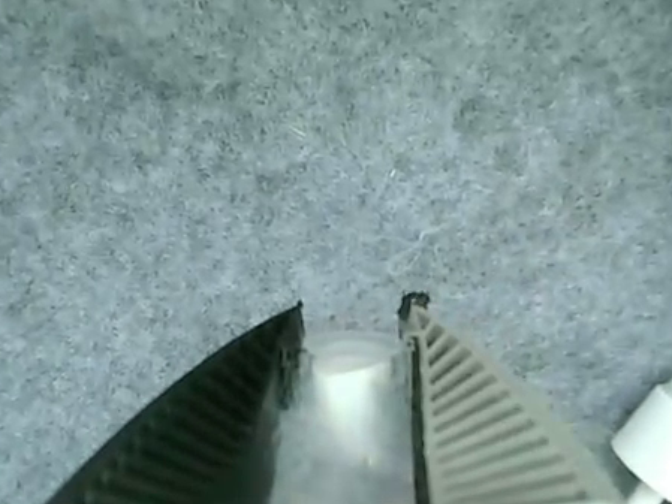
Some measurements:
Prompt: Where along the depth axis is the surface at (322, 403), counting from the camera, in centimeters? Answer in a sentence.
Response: The camera is separated from the surface at (322, 403) by 12.4 centimeters.

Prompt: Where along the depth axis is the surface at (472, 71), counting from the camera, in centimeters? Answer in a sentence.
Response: The camera is separated from the surface at (472, 71) by 13.8 centimeters.

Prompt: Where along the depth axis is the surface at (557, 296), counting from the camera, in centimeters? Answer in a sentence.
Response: The camera is separated from the surface at (557, 296) by 14.9 centimeters.

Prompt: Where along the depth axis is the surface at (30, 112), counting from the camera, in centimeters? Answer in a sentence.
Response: The camera is separated from the surface at (30, 112) by 15.2 centimeters.

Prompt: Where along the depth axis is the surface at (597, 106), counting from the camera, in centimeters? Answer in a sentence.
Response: The camera is separated from the surface at (597, 106) by 13.7 centimeters.

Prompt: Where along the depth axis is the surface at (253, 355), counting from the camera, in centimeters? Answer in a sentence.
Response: The camera is separated from the surface at (253, 355) by 11.9 centimeters.

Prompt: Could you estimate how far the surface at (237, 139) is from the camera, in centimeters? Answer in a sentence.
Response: From the look of it, the surface at (237, 139) is 14.8 centimeters from the camera.

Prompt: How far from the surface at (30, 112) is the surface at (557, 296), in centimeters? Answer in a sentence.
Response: A straight line from the surface at (557, 296) to the surface at (30, 112) would be 12.5 centimeters long.

